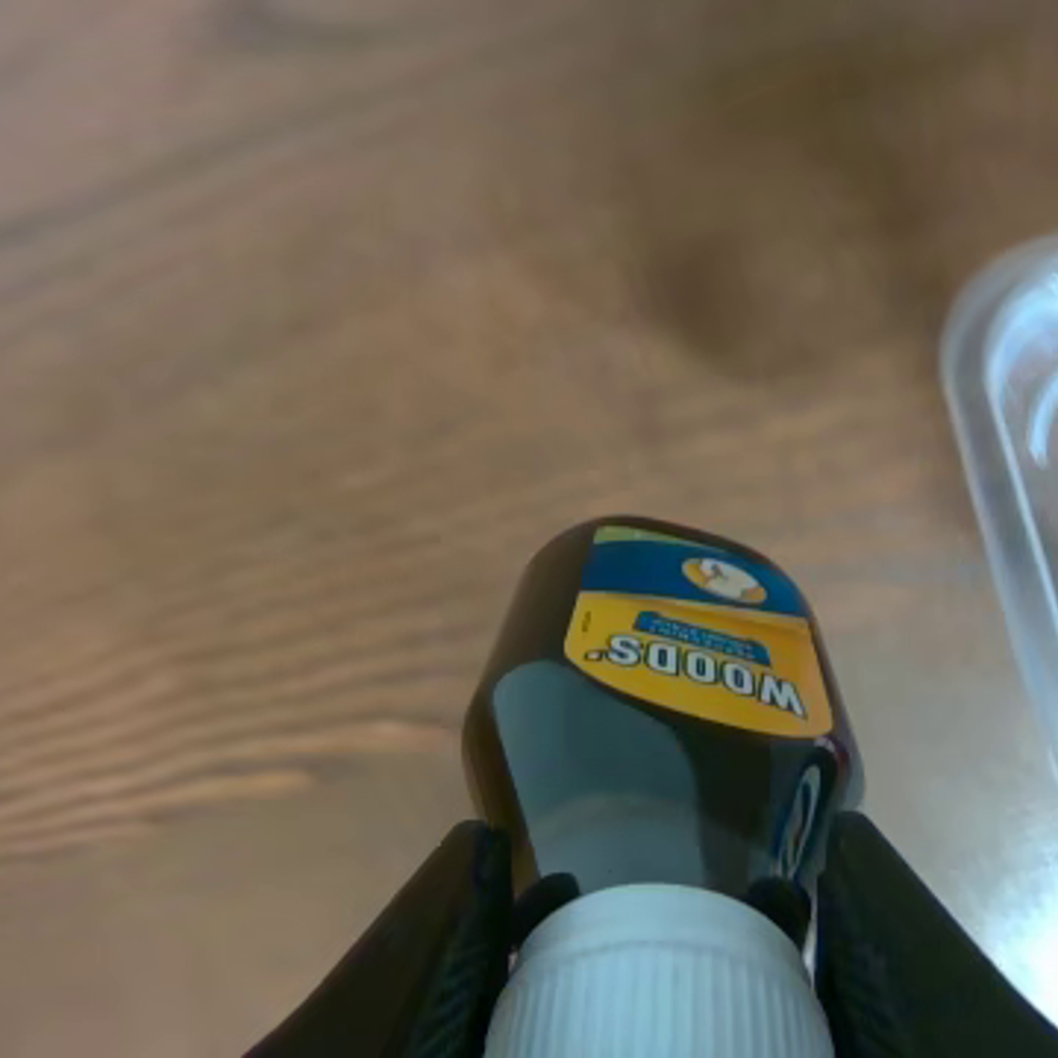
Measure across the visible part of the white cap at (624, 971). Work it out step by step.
Actual size ≈ 2.4 cm
Edges: (515, 971), (806, 971)
Size in the image = 806 − 515 = 291 px
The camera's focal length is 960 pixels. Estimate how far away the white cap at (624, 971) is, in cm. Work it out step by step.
Depth = focal length × actual size ÷ size in the image = 960 × 2.4 ÷ 291 = 7.9 cm
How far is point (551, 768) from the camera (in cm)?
10.1
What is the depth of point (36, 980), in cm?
37.9
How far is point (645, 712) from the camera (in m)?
0.105
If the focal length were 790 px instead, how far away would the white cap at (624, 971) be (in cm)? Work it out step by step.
Depth = focal length × actual size ÷ size in the image = 790 × 2.4 ÷ 291 = 6.5 cm
